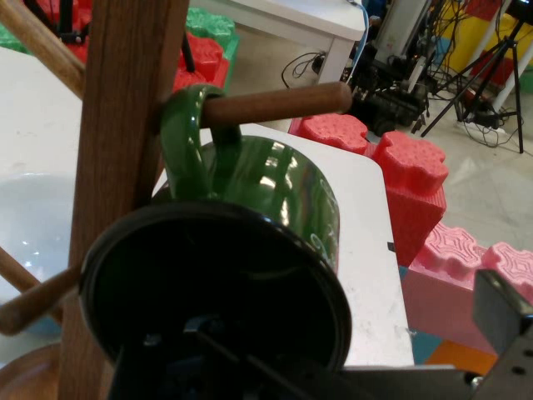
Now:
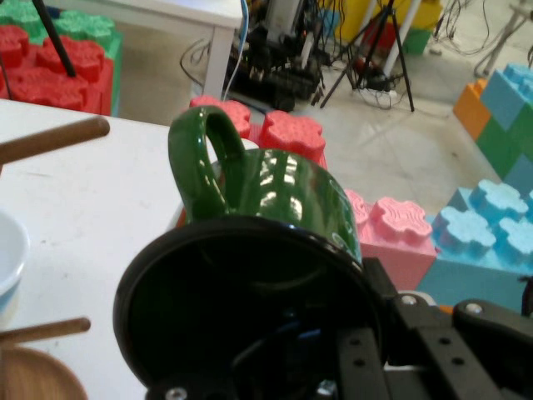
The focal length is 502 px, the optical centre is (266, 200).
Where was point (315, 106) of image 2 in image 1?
[415, 134]
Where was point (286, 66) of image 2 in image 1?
[392, 89]
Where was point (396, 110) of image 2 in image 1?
[503, 149]
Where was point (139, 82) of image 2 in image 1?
[239, 89]
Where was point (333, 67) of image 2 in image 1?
[437, 97]
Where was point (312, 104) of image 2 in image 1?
[412, 132]
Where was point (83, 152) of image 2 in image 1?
hidden
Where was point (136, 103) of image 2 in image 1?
hidden
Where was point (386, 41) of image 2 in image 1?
[498, 75]
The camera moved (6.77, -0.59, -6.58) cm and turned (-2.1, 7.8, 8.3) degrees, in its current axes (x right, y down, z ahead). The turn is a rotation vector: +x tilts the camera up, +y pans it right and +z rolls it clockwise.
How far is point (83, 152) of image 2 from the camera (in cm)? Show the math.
In image 1: hidden, so can't triangulate
Depth: about 70.3 cm
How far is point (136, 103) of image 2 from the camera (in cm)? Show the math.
In image 1: hidden, so can't triangulate
Depth: about 208.7 cm
